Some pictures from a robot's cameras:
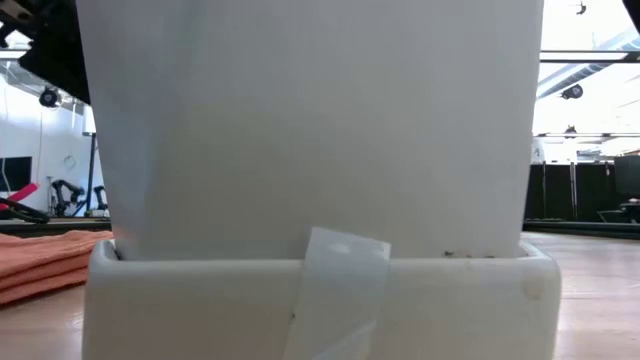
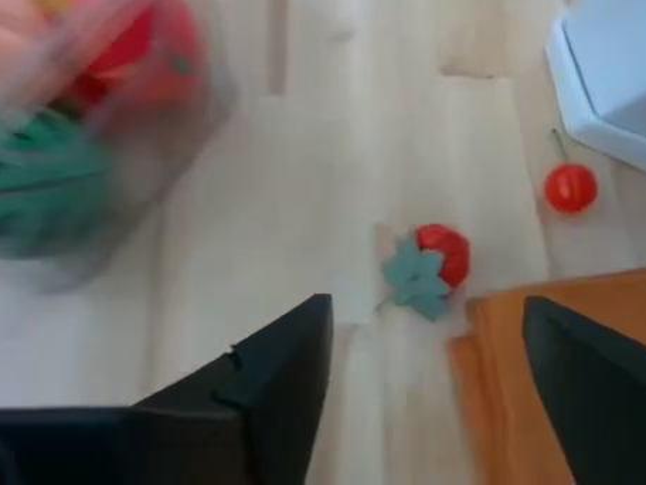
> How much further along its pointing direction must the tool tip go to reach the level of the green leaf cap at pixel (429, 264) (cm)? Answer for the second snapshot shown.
9.8 centimeters.
